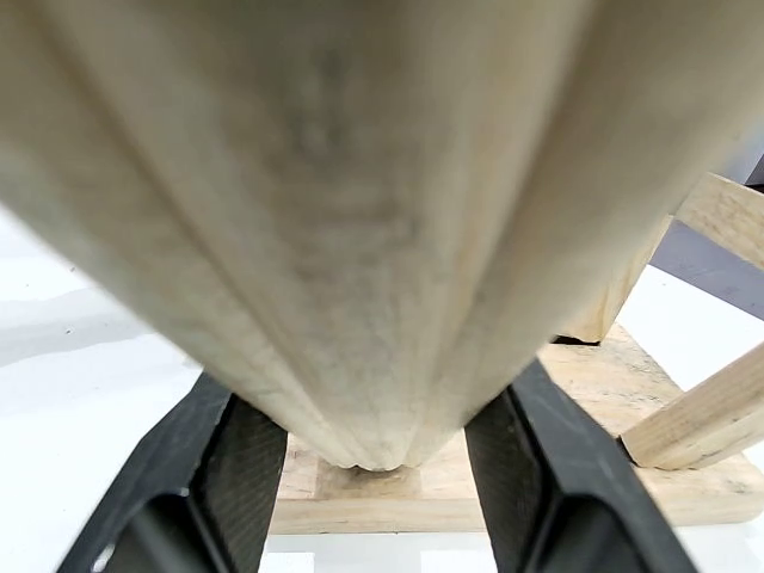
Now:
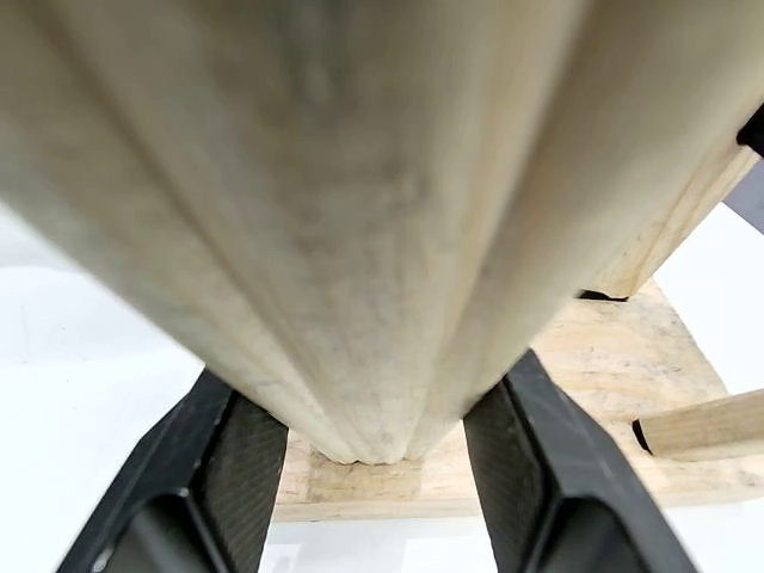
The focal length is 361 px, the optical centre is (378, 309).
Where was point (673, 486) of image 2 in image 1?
hidden
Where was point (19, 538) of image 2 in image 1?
out of view
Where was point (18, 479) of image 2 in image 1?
out of view
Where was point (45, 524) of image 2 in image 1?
out of view
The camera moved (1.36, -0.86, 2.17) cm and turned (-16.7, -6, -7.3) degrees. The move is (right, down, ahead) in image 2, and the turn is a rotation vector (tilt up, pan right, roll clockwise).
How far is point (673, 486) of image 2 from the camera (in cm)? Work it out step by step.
Match in image 1: hidden, so can't triangulate
Depth by eye ≈ 14.6 cm
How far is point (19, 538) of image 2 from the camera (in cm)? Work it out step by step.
Match in image 1: out of view, so can't triangulate
Depth by eye ≈ 12.6 cm
